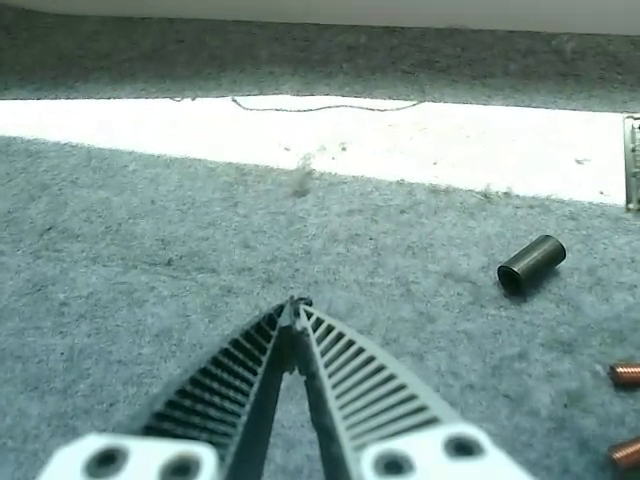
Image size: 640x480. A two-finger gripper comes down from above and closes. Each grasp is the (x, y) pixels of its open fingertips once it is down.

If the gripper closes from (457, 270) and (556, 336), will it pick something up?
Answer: No

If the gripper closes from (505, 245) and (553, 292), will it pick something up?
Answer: Yes

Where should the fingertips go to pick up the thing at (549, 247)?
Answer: [[500, 245], [559, 293]]

